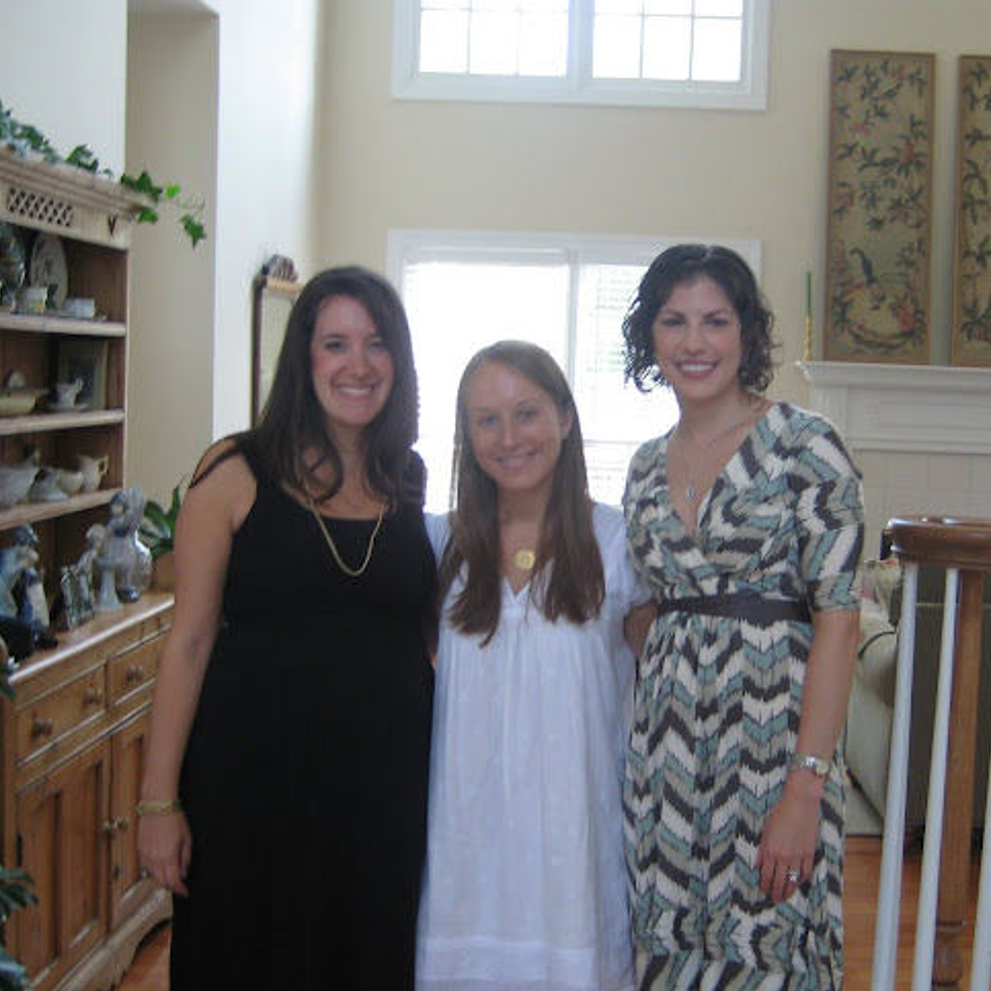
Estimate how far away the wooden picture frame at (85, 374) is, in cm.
390.2
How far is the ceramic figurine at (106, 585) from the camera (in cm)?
352.1
